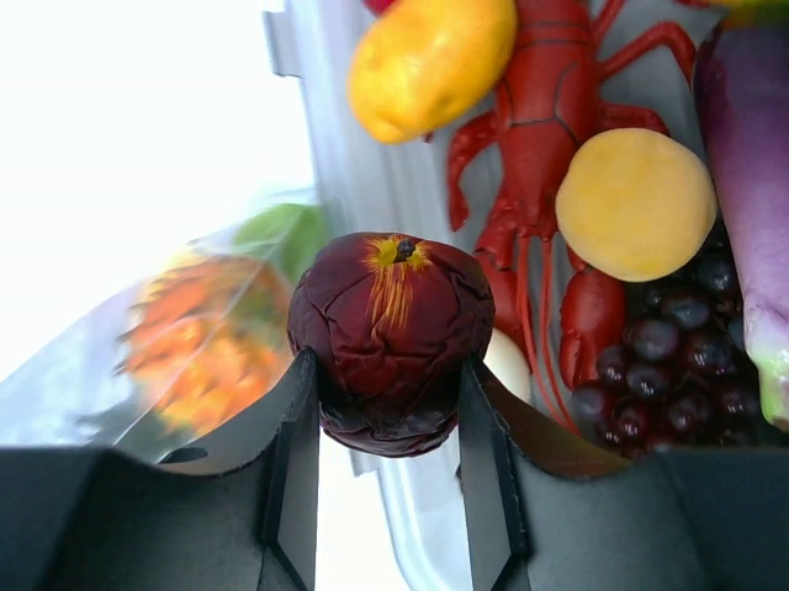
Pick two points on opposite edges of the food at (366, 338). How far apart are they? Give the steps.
Real span ≈ 5.0 cm
Opposite edges: (289, 319), (462, 362)
Apparent span = sqrt((462 - 289)^2 + (362 - 319)^2) = 178 px
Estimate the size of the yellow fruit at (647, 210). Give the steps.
Real span ≈ 6.1 cm
Opposite edges: (568, 171), (703, 238)
Apparent span = sqrt((703 - 568)^2 + (238 - 171)^2) = 151 px
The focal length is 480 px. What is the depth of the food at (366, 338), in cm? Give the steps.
Distance = focal length * real span / apparent span = 480 * 5.0 / 178 = 13.5 cm
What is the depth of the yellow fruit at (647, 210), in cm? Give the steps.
Distance = focal length * real span / apparent span = 480 * 6.1 / 151 = 19.4 cm
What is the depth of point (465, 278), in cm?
13.3
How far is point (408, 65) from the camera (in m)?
0.216
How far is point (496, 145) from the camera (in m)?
0.283
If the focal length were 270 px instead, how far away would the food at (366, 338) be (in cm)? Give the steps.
Distance = focal length * real span / apparent span = 270 * 5.0 / 178 = 7.6 cm
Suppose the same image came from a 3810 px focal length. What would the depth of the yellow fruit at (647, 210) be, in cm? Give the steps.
Distance = focal length * real span / apparent span = 3810 * 6.1 / 151 = 153.9 cm
